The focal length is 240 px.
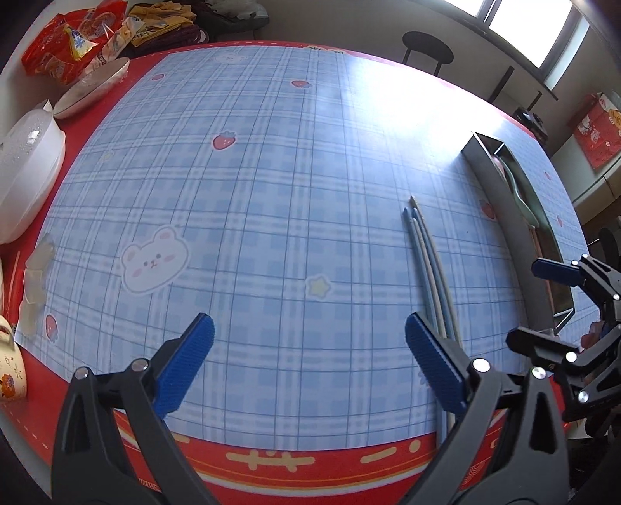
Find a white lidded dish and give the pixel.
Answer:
(23, 174)

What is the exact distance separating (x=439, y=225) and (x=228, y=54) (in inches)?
18.33

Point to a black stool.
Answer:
[426,46]

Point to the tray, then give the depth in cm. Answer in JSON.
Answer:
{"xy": [501, 217], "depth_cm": 23.0}

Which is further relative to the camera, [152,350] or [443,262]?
[443,262]

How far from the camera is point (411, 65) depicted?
82.2cm

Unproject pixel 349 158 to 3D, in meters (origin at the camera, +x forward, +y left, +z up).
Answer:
(0.233, -0.041, 0.094)

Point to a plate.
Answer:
(93, 85)

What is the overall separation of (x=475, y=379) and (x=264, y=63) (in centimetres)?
45.8

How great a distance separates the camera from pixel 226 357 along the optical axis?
14.6 cm

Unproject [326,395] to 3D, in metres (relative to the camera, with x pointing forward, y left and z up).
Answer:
(0.145, -0.012, -0.101)

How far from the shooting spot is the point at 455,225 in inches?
8.66

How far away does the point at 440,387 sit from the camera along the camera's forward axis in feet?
0.230

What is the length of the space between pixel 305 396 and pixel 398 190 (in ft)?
0.665

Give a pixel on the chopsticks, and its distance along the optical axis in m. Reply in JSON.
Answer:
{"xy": [428, 264], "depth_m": 0.193}

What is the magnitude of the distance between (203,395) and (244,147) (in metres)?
0.225

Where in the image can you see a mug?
(7, 369)

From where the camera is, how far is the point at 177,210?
185 millimetres

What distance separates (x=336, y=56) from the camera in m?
0.359

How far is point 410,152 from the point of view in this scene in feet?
0.834

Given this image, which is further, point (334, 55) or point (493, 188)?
point (334, 55)

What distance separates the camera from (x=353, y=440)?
0.131 metres

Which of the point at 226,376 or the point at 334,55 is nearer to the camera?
the point at 226,376
